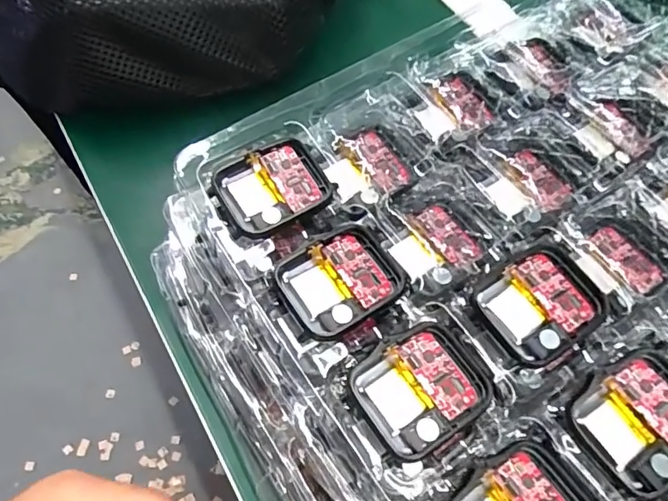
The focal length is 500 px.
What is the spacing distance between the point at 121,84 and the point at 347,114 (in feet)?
0.527

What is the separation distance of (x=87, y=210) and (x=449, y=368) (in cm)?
109.7

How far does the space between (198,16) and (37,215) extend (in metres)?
0.997

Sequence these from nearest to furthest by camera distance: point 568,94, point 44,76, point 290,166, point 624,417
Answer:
1. point 624,417
2. point 290,166
3. point 568,94
4. point 44,76

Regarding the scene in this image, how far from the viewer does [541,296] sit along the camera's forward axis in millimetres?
189

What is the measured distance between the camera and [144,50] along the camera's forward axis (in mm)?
303

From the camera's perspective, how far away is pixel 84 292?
101.8 cm

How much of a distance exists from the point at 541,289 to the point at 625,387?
0.043 meters

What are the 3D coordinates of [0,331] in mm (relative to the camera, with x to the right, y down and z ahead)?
(-670, 165, 968)

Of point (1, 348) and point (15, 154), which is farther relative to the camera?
point (15, 154)

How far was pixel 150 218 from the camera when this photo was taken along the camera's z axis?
1.119ft

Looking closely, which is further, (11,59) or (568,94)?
(11,59)

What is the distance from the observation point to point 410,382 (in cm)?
17.5

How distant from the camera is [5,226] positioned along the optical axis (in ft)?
3.483

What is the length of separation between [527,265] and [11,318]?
1082mm

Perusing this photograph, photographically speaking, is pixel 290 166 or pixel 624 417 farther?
pixel 290 166

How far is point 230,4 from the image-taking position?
310mm

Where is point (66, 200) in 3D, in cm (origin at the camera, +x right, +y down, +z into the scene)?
(-60.6, -11.0, 111.5)

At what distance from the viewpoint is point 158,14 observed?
0.293 meters

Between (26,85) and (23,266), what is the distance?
85.5cm

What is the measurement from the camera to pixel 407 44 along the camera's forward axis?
0.826 feet

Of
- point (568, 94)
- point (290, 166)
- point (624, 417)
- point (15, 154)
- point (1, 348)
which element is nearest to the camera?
point (624, 417)

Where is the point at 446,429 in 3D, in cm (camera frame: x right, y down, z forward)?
(3.8, 6.1, 16.5)
